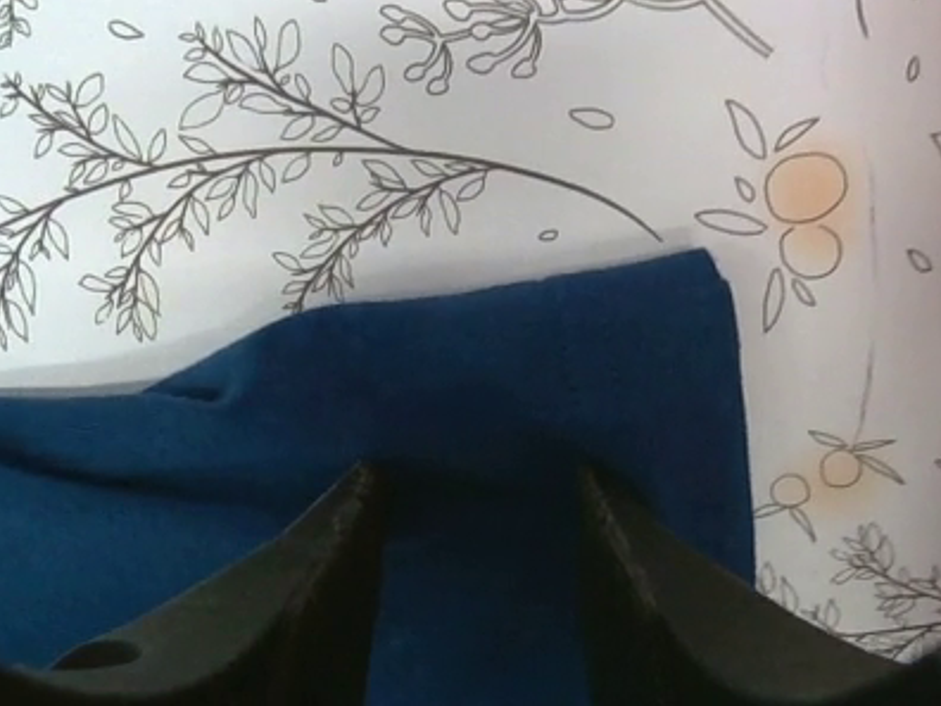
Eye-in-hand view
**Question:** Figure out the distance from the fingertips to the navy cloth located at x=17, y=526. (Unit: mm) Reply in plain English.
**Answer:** Approximately 77 millimeters.

